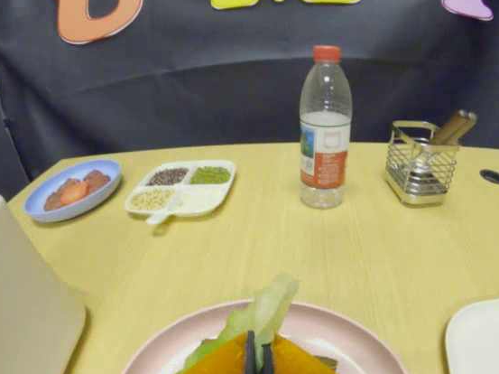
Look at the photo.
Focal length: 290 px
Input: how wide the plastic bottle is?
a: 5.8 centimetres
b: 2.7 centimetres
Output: a
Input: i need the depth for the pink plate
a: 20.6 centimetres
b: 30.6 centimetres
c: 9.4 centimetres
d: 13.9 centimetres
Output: a
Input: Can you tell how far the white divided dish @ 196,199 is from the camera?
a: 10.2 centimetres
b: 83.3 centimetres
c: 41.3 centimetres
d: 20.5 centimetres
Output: c
